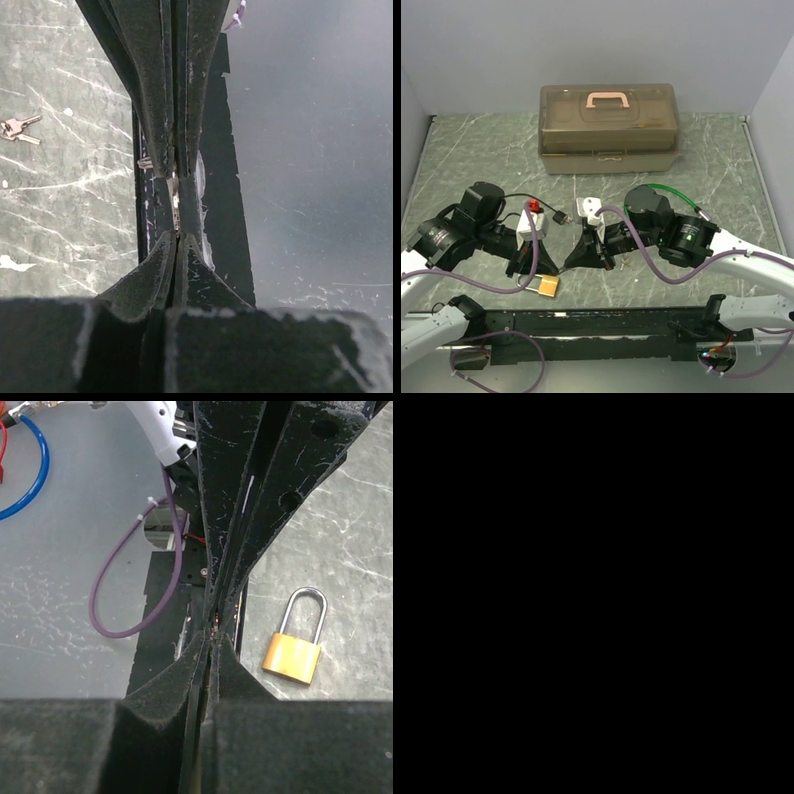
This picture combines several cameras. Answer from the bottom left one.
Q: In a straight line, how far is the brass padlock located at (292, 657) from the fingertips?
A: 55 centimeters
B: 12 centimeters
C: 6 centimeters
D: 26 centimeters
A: D
